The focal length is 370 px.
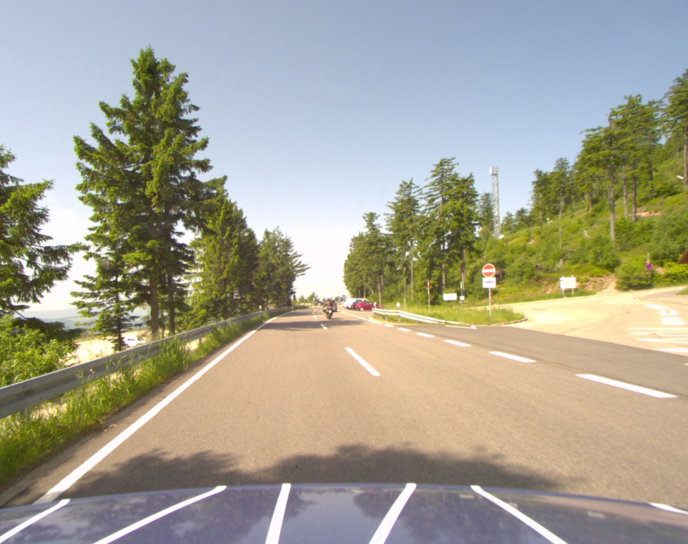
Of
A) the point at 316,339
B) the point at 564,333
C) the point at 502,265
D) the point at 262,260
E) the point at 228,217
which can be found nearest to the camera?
the point at 316,339

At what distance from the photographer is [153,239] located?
54.2ft

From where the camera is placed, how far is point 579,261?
2135 inches

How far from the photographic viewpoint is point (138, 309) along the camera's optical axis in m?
18.4

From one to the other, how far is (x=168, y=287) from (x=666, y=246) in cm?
5250

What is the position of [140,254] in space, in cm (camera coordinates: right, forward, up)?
(-964, 1615, 83)

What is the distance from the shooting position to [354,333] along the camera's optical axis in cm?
1674

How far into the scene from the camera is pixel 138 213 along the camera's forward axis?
53.8ft

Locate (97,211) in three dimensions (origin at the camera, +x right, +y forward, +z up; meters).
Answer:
(-10.81, 14.86, 2.65)

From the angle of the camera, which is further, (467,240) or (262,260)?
(467,240)

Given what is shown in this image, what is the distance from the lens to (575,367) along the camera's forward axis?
867cm

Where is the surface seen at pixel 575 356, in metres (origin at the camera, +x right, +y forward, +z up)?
(5.55, 9.97, -2.13)

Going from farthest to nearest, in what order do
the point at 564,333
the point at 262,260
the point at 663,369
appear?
the point at 262,260 > the point at 564,333 > the point at 663,369

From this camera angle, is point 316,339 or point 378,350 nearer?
point 378,350

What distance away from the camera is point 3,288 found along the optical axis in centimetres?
718

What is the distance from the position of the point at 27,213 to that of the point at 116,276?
8458 millimetres

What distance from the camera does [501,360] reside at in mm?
9634

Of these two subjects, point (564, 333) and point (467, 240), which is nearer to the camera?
point (564, 333)

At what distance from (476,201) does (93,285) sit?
62157mm

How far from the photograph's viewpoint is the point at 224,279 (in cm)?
3751

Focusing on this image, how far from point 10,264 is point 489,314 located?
25.4 meters

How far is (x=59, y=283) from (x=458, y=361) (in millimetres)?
10612

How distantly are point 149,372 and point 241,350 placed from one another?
16.9 ft
